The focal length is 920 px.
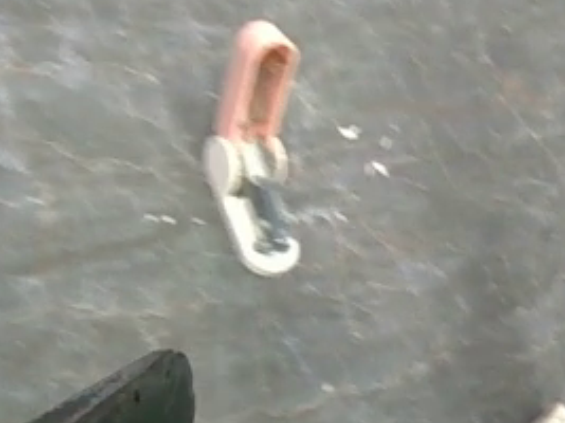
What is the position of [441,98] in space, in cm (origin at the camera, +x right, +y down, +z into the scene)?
(9.4, -6.6, 53.3)

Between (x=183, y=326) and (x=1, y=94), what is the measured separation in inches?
4.84

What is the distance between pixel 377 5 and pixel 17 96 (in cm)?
21.8

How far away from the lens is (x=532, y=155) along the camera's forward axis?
54.9 centimetres

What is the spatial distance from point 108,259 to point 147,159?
0.173ft

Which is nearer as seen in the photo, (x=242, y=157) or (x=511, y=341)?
(x=242, y=157)

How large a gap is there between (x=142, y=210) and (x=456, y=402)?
176 millimetres

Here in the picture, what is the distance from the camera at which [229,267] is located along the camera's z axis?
16.73 inches

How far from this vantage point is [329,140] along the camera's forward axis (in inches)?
18.99

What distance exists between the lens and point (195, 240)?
424 mm

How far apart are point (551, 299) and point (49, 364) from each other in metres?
0.275

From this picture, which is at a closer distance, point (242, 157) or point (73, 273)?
point (73, 273)

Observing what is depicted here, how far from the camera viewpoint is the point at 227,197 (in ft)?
1.414

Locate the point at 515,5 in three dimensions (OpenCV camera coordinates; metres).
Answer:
(0.156, -0.138, 0.601)

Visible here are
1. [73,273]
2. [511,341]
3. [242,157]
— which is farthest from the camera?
[511,341]

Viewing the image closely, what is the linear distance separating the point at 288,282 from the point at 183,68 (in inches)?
4.55

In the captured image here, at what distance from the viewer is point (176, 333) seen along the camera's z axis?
40.1 centimetres

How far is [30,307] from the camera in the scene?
38.0 centimetres

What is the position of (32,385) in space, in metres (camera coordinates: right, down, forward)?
(-0.092, 0.067, 0.368)

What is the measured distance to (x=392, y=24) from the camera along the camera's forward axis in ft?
1.769

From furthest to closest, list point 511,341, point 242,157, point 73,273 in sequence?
point 511,341 > point 242,157 > point 73,273

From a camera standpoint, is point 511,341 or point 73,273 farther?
point 511,341

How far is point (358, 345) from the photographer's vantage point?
43.7cm
